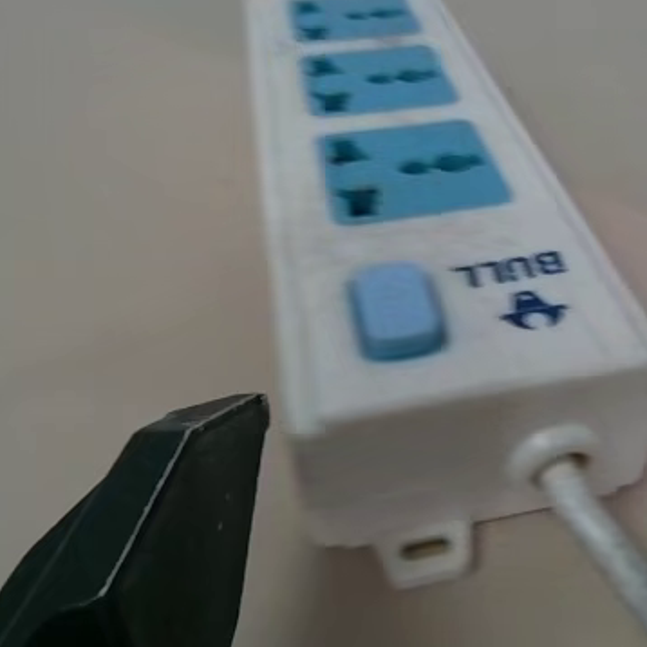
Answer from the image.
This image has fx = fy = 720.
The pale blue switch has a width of 0.5 in.
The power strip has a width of 2.3 in.
